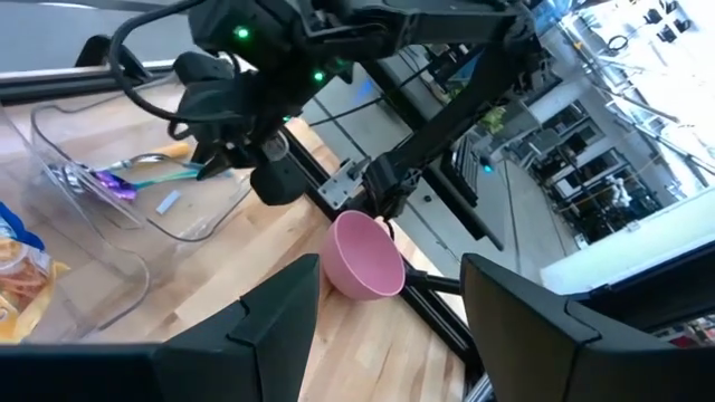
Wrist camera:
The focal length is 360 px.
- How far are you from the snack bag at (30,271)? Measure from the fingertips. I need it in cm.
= 27.6
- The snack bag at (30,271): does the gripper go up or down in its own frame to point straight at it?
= down
